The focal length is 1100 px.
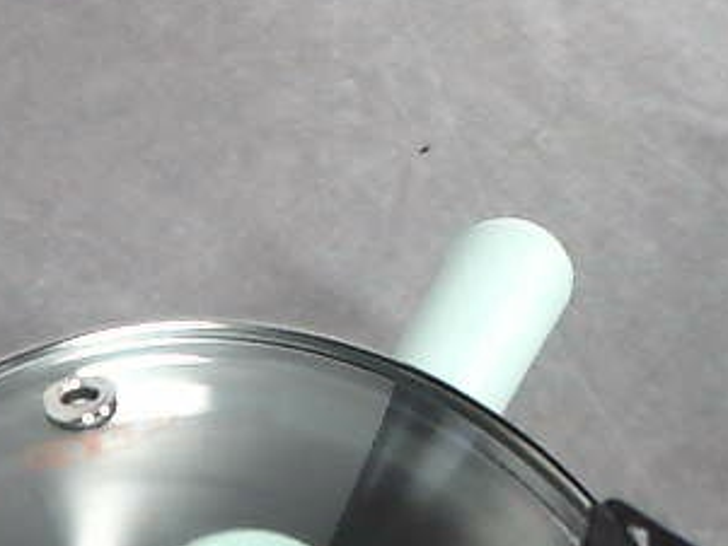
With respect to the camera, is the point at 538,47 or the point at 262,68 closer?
the point at 262,68

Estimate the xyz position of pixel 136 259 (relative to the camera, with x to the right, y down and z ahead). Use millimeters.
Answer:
(-86, -5, 409)

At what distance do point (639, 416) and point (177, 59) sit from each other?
0.248 meters

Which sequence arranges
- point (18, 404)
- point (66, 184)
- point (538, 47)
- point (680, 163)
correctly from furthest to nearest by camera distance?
point (538, 47), point (680, 163), point (66, 184), point (18, 404)

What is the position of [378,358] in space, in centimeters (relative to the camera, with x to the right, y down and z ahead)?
(0.3, 1.7, 21.2)

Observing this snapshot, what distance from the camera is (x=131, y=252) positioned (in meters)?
0.411

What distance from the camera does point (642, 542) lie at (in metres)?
0.110

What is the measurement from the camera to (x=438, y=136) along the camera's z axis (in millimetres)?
487

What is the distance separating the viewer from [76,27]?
48.9 centimetres

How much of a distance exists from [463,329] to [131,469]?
0.099 meters

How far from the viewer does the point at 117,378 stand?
0.200 meters

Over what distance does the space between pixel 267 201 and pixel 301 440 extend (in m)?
0.245

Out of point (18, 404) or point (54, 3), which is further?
point (54, 3)

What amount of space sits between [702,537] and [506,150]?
7.32 inches

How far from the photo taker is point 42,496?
7.44 inches

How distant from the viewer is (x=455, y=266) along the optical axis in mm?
284

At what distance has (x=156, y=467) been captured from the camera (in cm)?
19.7
